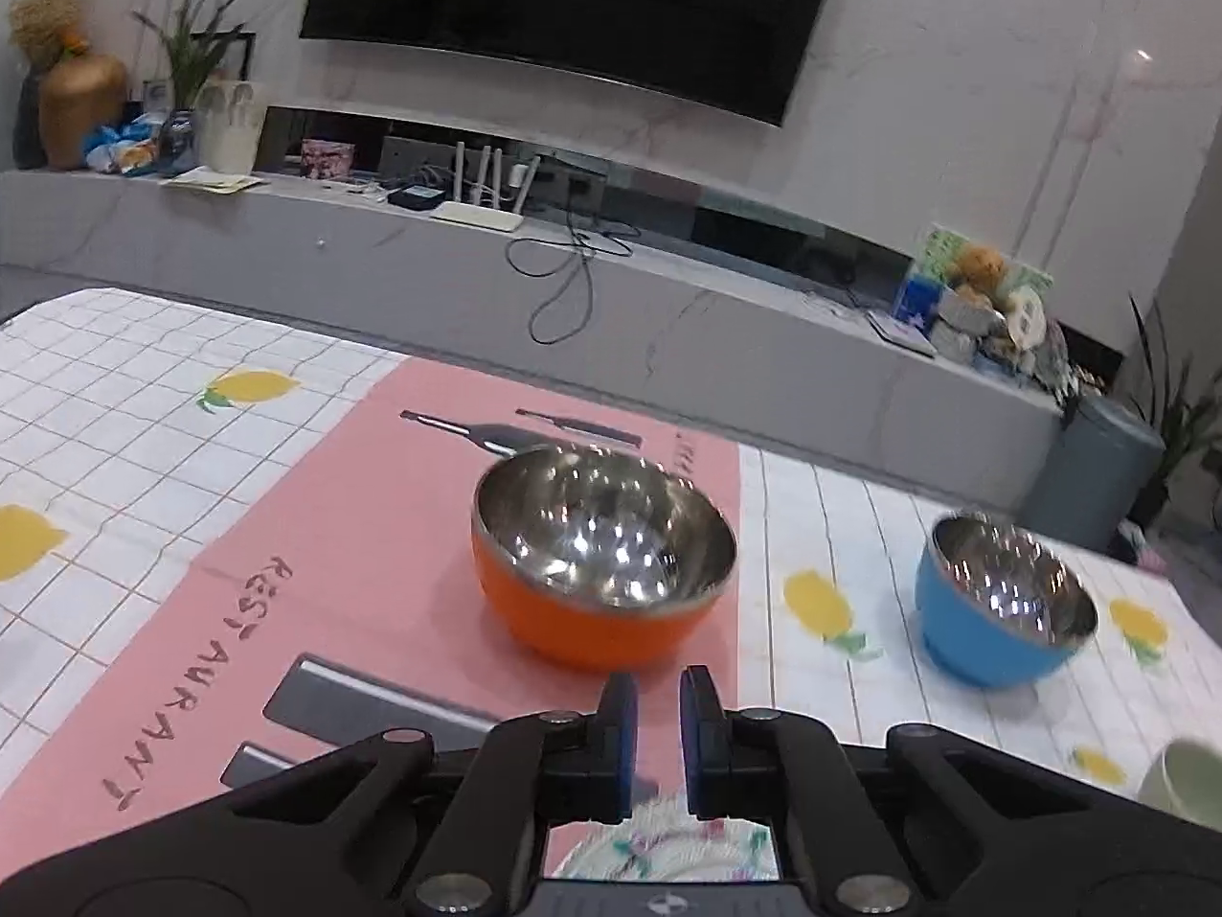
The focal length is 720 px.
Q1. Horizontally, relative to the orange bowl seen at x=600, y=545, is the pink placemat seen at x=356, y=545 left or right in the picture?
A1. Left.

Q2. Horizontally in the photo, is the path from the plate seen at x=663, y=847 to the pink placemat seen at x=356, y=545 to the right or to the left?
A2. Left.

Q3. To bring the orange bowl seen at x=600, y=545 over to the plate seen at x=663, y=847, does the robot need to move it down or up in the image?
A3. Down.

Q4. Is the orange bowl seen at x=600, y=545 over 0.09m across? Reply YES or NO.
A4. YES.

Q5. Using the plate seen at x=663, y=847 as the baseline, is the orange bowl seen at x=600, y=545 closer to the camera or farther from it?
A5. Farther.

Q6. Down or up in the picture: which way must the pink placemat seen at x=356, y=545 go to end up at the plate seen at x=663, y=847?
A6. Down.

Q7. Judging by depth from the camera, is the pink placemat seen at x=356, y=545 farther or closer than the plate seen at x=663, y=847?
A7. Farther.

